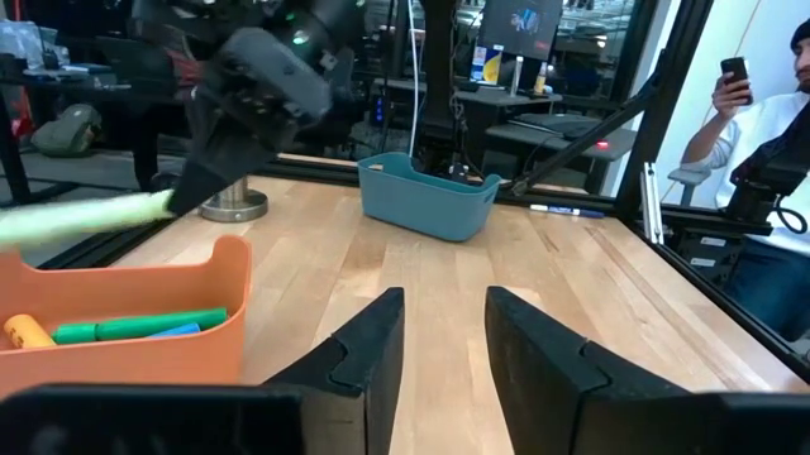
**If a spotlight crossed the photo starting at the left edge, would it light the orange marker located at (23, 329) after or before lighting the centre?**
before

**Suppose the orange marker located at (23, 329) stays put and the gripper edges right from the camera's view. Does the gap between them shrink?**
no

